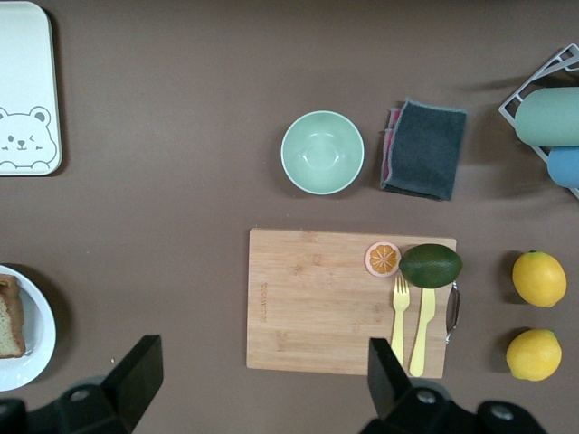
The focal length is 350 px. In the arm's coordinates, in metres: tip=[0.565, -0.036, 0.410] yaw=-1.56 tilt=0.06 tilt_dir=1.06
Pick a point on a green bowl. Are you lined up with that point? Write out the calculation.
Green bowl: at (322, 145)
Going straight down, the gripper lands at: (295, 233)
Offset right in the picture: about 0.045 m
Offset up in the picture: about 0.140 m
Picture right, in the arm's axes = (cos(yaw), sin(yaw)) = (cos(-1.56), sin(-1.56)) = (0.011, -1.000)
Picture up, in the arm's axes = (-sin(yaw), cos(yaw)) = (1.000, 0.011)
Move = offset right * picture right + offset up * picture up = 0.045 * (0.011, -1.000) + 0.140 * (1.000, 0.011) = (0.140, -0.043) m
New position = tip + move = (0.565, -0.036) + (0.140, -0.043) = (0.705, -0.079) m
Length of the move = sqrt(0.140^2 + (-0.043)^2) = 0.146 m
Lined up (within 0.02 m)? 0.146 >= 0.02, so no
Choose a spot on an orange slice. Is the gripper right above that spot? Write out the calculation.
Orange slice: at (383, 255)
Going straight down, the gripper lands at: (295, 233)
Offset right in the picture: about 0.140 m
Offset up in the picture: about -0.035 m
Picture right, in the arm's axes = (cos(yaw), sin(yaw)) = (cos(-1.56), sin(-1.56)) = (0.011, -1.000)
Picture up, in the arm's axes = (-sin(yaw), cos(yaw)) = (1.000, 0.011)
Move = offset right * picture right + offset up * picture up = 0.140 * (0.011, -1.000) + (-0.035) * (1.000, 0.011) = (-0.033, -0.140) m
New position = tip + move = (0.565, -0.036) + (-0.033, -0.140) = (0.532, -0.176) m
Length of the move = sqrt((-0.033)^2 + (-0.140)^2) = 0.144 m
Lined up (within 0.02 m)? 0.144 >= 0.02, so no
